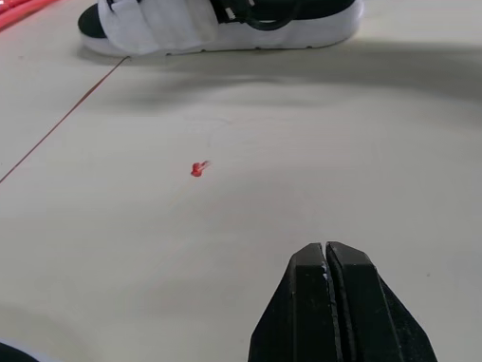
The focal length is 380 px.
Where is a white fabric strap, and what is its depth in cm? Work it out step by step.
Position in the image: (170, 23)
Endpoints: (101, 25), (217, 25)
Apparent size = 217 − 101 = 116 px
Physical size ≈ 9.3 cm
Depth = focal length × physical size ÷ apparent size = 380 × 9.3 ÷ 116 = 30.5 cm
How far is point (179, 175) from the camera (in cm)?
21.1
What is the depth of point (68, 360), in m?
0.141
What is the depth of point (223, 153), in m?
0.220
